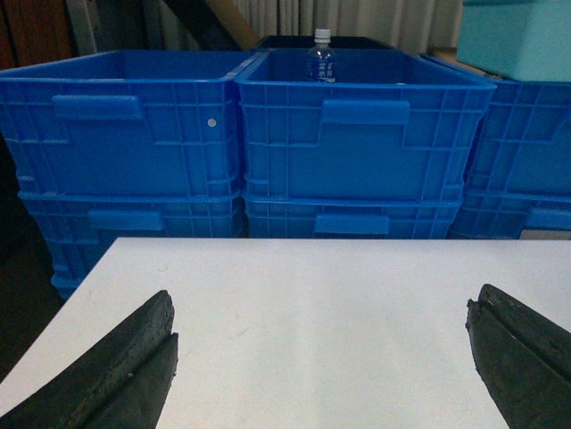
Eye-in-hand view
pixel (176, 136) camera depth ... 457 millimetres
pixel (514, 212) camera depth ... 545 millimetres
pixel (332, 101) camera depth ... 425 millimetres
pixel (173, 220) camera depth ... 518 millimetres
